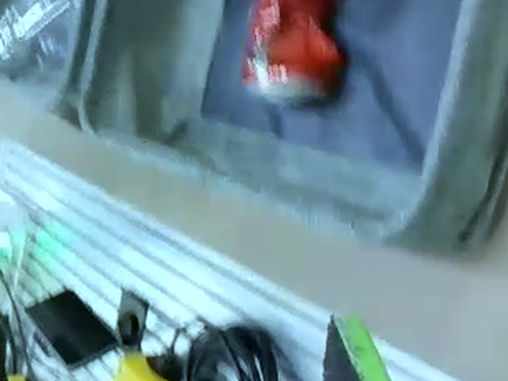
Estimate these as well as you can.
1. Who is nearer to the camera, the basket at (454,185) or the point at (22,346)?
basket at (454,185)
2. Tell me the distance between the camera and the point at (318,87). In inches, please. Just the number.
13.9
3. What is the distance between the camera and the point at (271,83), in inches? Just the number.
13.9
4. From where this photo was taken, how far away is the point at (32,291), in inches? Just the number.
37.5
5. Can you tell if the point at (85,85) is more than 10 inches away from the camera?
Yes
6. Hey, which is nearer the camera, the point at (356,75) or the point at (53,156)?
point at (356,75)
